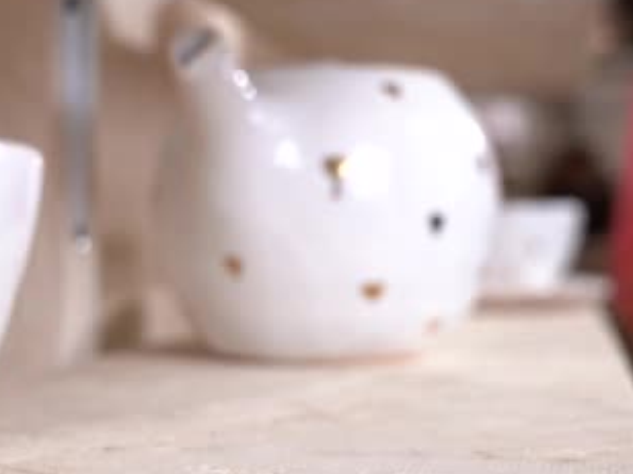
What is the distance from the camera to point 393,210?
601 mm

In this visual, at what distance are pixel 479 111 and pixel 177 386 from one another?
1249 mm

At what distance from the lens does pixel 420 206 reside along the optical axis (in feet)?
2.00

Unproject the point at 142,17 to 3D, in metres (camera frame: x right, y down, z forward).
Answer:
(-0.14, -0.17, 0.86)

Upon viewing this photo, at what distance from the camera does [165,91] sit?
97cm

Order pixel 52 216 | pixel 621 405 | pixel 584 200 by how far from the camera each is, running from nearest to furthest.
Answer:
pixel 621 405 → pixel 52 216 → pixel 584 200

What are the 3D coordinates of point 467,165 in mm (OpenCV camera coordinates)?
(92, -44, 646)

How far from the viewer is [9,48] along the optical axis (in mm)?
647

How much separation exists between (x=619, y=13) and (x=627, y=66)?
6.0 inches

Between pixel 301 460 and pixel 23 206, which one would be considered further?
pixel 301 460

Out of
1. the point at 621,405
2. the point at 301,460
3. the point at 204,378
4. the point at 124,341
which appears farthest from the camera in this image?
the point at 124,341

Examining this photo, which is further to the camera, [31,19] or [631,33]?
[631,33]

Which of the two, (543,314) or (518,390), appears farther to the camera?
(543,314)

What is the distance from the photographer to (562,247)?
3.97 ft

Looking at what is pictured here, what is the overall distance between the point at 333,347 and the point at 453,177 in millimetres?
122

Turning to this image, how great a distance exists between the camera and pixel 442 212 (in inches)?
24.6

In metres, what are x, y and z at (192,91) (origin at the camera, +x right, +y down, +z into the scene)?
(-0.07, -0.08, 0.59)

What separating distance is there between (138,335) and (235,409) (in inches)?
15.7

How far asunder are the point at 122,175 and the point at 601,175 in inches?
90.8

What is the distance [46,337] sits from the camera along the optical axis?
68 cm

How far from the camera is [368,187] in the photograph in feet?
1.95

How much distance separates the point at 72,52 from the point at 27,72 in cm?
5

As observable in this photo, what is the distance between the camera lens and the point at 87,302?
74 centimetres
